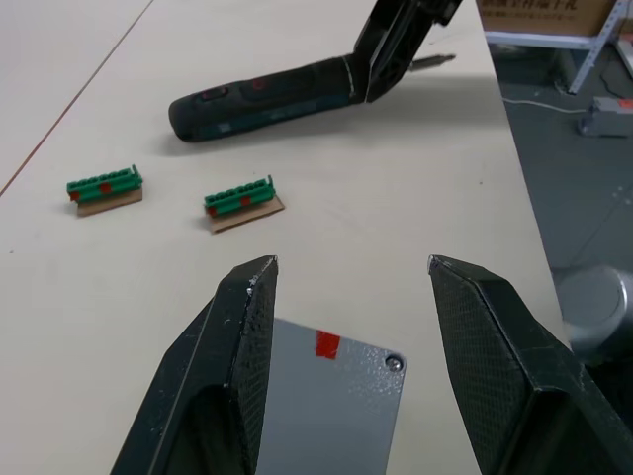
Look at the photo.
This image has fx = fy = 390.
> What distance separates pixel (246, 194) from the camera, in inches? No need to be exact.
roughly 10 inches
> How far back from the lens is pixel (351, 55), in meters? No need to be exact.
roughly 0.32 meters
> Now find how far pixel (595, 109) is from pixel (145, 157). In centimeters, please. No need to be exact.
roughly 128 centimeters
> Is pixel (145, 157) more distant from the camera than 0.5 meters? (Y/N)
N
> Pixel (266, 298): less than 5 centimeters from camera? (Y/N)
N
